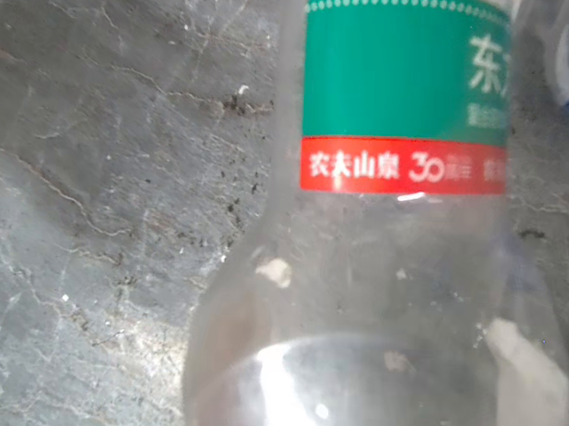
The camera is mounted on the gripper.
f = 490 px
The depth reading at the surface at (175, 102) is 19 centimeters.
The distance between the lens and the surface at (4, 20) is 22 centimeters.
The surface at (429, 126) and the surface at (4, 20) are 21 centimeters apart.
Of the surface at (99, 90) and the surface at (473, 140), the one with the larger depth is the surface at (99, 90).
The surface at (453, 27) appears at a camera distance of 7 centimeters.
